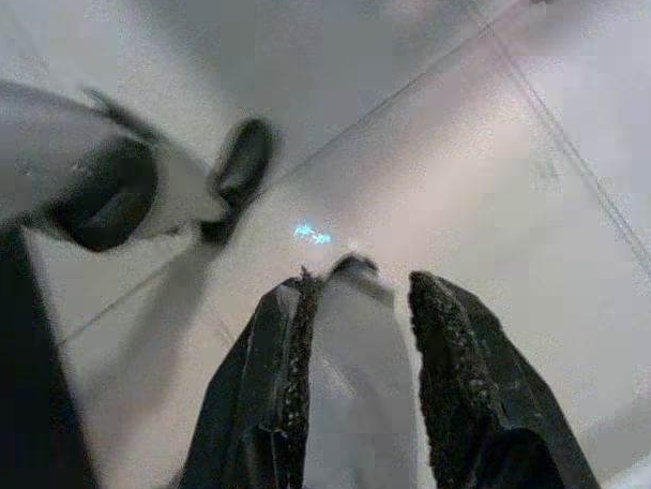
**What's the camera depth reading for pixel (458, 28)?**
24.8 inches.

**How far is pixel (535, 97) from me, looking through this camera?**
24.4 inches.

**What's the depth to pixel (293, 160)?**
25.8 inches.

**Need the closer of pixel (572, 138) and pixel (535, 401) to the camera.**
Pixel (535, 401).

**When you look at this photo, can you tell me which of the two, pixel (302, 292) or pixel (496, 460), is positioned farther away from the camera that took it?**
Pixel (302, 292).

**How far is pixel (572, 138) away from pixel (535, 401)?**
25.8 inches.

